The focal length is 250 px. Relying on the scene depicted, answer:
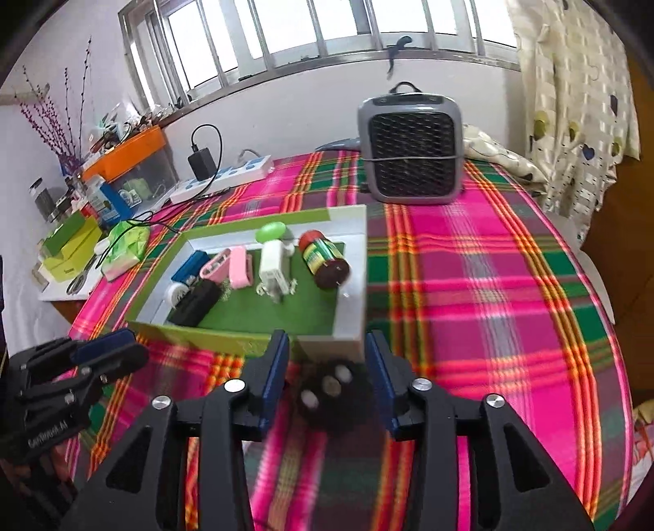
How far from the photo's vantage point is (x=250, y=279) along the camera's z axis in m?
0.235

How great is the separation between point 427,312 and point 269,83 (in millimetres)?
641

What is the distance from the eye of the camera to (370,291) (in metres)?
0.208

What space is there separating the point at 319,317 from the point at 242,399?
128 millimetres

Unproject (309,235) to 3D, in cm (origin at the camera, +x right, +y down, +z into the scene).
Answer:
(-1.5, -3.5, 22.9)

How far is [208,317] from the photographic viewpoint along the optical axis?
0.224 m

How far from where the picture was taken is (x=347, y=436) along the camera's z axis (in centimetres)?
13.2

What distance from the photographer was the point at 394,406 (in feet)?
0.234

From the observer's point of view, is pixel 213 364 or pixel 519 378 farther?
pixel 213 364

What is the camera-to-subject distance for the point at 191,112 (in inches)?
21.36

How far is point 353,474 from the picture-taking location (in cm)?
11.3

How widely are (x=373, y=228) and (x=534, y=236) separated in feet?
0.625

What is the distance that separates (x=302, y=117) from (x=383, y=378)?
25.75 inches

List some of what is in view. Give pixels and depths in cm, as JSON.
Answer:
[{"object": "green box", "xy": [229, 341], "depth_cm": 17.0}]

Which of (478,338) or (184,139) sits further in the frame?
(184,139)

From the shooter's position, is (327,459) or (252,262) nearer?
(327,459)

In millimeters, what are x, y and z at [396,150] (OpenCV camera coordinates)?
(76, -132, 237)

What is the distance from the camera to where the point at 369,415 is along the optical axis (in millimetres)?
138
